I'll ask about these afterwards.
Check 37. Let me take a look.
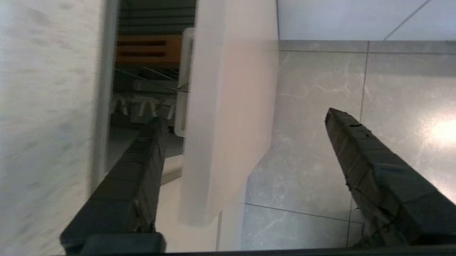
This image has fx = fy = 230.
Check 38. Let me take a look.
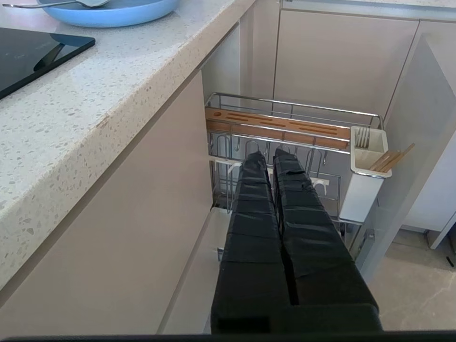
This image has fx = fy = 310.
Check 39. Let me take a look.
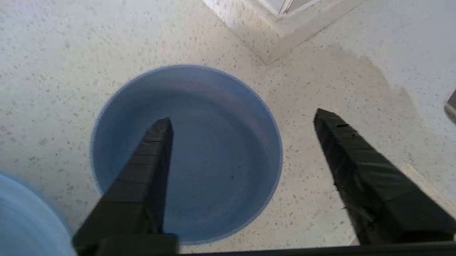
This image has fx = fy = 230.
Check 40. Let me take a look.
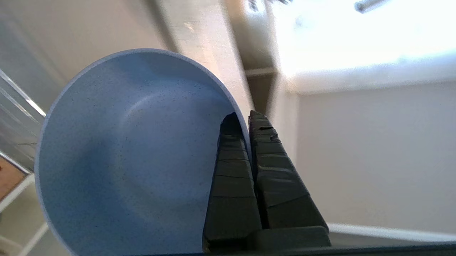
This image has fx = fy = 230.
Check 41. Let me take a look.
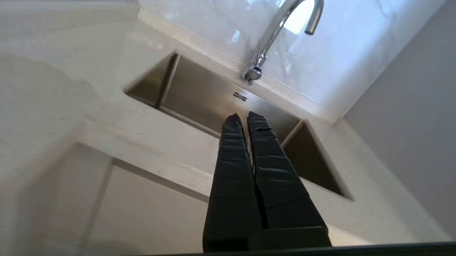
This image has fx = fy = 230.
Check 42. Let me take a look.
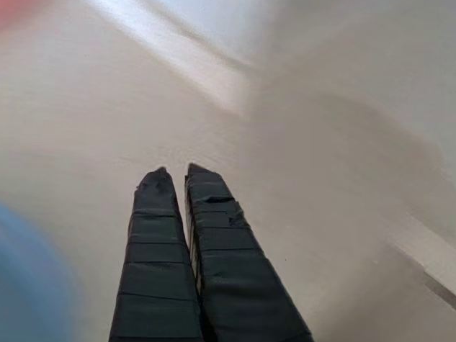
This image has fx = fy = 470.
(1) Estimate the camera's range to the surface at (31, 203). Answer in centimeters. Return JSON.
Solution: {"estimate_cm": 33.1}
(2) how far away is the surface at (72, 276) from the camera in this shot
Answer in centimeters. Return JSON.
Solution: {"estimate_cm": 30.0}
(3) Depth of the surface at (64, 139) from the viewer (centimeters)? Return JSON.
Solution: {"estimate_cm": 37.8}
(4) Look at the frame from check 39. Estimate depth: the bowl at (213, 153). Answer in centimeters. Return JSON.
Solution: {"estimate_cm": 18.4}
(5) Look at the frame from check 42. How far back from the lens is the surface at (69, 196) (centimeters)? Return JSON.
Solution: {"estimate_cm": 34.3}
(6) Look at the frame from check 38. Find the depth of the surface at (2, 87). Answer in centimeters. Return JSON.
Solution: {"estimate_cm": 27.3}
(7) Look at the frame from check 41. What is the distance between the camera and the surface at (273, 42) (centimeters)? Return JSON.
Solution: {"estimate_cm": 77.8}
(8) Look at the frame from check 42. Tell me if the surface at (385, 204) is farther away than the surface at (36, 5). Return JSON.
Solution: {"estimate": false}
